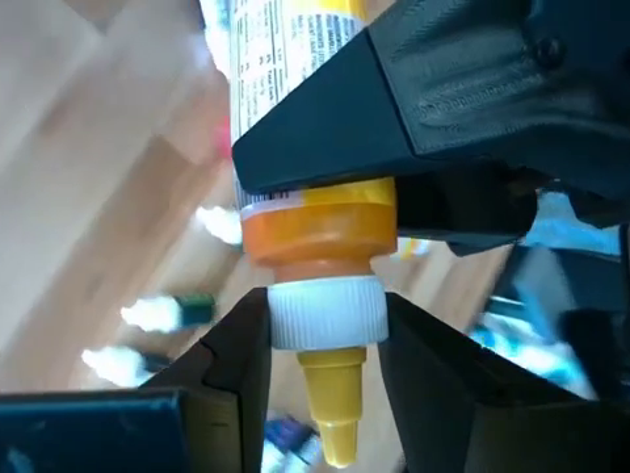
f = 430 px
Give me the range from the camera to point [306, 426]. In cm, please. 32.7 cm
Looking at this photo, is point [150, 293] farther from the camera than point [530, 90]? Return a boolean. true
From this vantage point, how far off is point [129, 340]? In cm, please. 22.5 cm
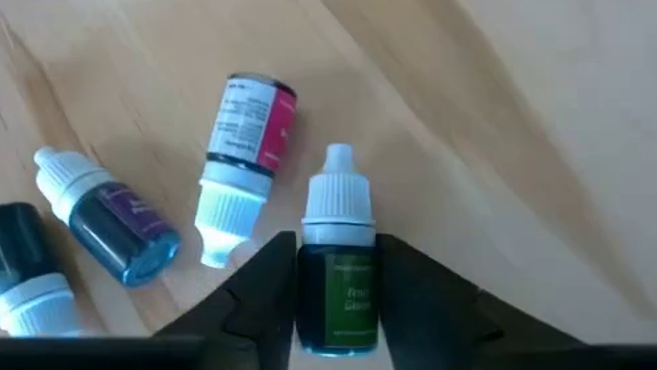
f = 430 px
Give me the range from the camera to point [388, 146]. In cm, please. 11.0 cm
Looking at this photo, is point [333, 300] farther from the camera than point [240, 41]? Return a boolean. false
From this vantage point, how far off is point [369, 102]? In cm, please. 11.2 cm
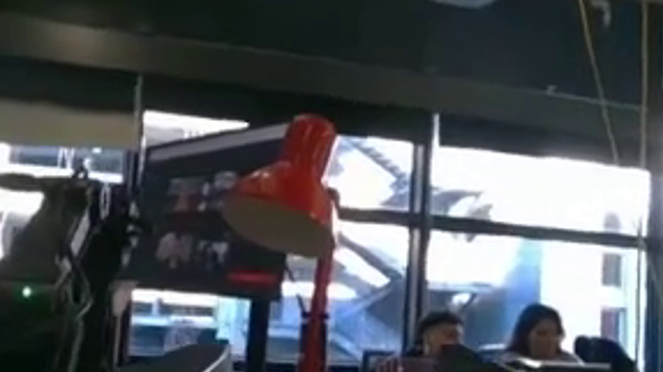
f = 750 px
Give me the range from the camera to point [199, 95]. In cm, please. 352.8 cm
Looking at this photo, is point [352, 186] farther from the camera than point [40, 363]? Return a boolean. true
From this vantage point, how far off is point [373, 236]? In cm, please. 367.1 cm
